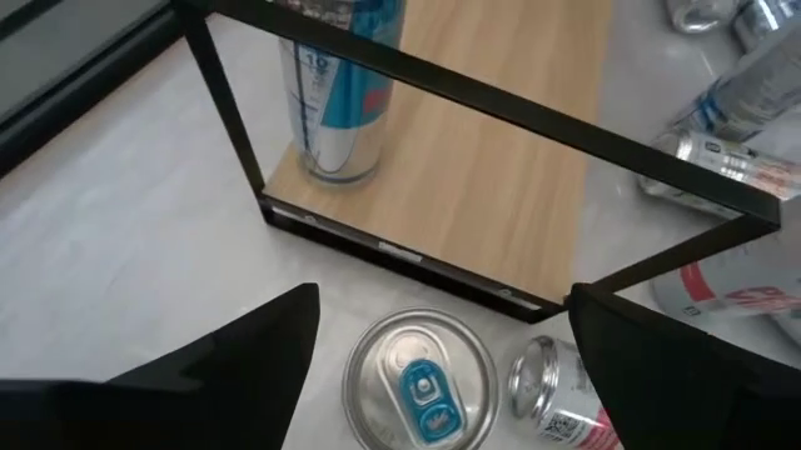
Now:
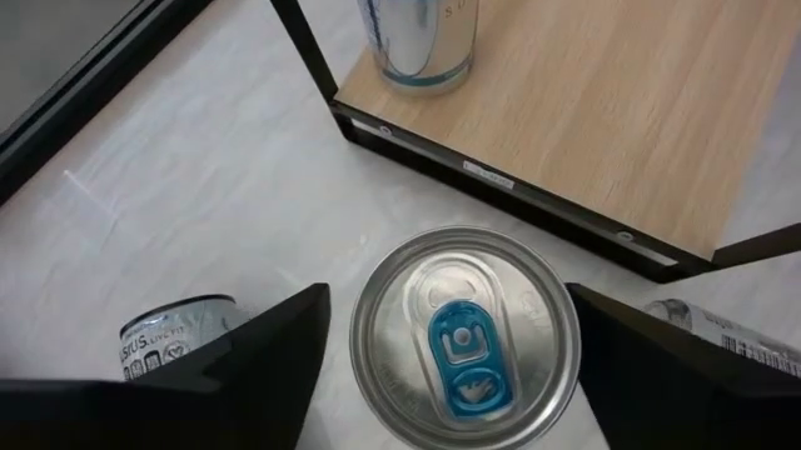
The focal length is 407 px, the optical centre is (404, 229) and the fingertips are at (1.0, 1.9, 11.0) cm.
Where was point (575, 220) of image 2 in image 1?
[469, 283]
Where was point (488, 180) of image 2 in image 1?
[399, 256]
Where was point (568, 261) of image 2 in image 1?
[470, 315]
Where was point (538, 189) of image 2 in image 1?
[442, 262]
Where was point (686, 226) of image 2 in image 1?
[544, 283]
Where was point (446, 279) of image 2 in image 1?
[409, 345]
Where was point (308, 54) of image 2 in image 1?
[242, 150]
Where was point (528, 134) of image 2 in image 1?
[428, 219]
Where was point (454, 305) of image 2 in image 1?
[417, 363]
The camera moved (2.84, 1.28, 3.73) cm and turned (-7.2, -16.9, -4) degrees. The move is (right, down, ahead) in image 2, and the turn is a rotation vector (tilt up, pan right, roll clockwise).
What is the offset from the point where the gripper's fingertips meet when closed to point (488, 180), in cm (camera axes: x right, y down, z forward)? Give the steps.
Match in image 1: (399, 256)
Lens distortion: small
With the camera's turn undone = (399, 256) rotated by (7.2, 16.9, 4) degrees = (522, 208)
Disparity in x = 522 - 488 = 34 px
Pixels from centre = 522 - 404 = 118 px
Depth = (focal length · move right - pixels from centre · move ahead) / disparity = (407 · 2.84 - 118 · 3.73) / 34 = (1155.88 - 440.14) / 34 = 715.74 / 34 = 21.1 cm
Right of the camera = (x - centre x) · depth / focal length = (488 - 404) · 21.1 / 407 = 4.4 cm
Down from the camera = (y - centre y) · depth / focal length = (180 - 229) · 21.1 / 407 = -2.5 cm
From the fingertips = (right, down, depth) - fingertips = (4.4, -2.5, 21.1) - (1.0, 1.9, 11.0) = (3.4, -4.4, 10.1) cm
Is that point where the fingertips would close? no
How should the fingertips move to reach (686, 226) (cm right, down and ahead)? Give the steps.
Match in image 1: (544, 283)
Lens distortion: small
With the camera's turn undone = (544, 283) rotated by (7.2, 16.9, 4) degrees = (692, 251)
Disparity in y = 251 - 226 = 25 px
Pixels from centre = 251 - 229 = 22 px
Depth = (focal length · move down - pixels from centre · move ahead) / disparity = (407 · 1.28 - 22 · 3.73) / 25 = (520.96 - 82.06) / 25 = 438.9 / 25 = 17.6 cm
Right of the camera ≈ 12.4 cm
Down from the camera ≈ -0.1 cm
From the fingertips = (right, down, depth) - fingertips = (12.4, -0.1, 17.6) - (1.0, 1.9, 11.0) = (11.4, -2.0, 6.6) cm
Is that point where the fingertips would close? no
